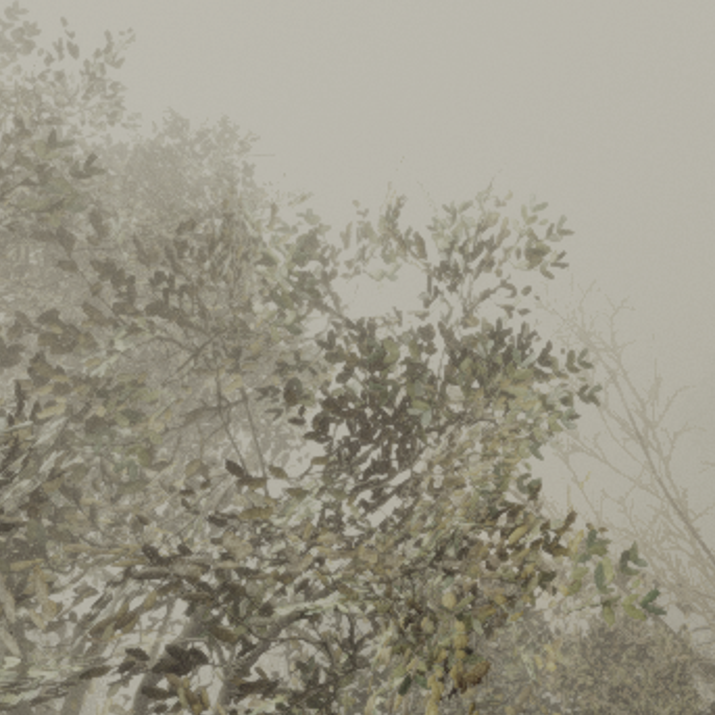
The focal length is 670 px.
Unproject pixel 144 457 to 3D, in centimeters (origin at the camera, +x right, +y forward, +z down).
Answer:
(-151, 529, 65)

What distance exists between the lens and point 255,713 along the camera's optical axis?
5.13 m

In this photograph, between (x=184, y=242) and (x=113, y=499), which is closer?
(x=184, y=242)

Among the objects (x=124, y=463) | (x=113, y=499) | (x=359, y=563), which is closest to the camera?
(x=359, y=563)

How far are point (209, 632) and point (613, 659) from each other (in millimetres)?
8009

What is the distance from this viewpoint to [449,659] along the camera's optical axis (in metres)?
4.79

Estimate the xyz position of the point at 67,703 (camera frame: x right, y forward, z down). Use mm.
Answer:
(-2773, 7707, 3262)

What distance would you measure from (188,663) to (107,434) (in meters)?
1.68

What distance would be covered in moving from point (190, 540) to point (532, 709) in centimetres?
781

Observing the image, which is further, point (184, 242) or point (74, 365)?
point (74, 365)

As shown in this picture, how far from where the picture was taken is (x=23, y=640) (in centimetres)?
637

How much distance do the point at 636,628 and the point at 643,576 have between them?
3.09ft

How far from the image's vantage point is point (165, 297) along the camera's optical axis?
565cm

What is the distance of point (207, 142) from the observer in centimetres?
1140

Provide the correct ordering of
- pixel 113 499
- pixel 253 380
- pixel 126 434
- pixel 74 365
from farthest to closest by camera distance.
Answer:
pixel 253 380, pixel 74 365, pixel 126 434, pixel 113 499

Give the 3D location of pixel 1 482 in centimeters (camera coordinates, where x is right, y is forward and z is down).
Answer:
(-209, 447, 67)

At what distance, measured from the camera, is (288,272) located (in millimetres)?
4804

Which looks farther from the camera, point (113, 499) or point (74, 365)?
point (74, 365)

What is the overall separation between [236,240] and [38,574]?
11.9ft

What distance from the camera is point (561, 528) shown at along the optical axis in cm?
493

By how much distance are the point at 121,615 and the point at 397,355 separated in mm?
2560

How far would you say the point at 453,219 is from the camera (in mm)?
6319
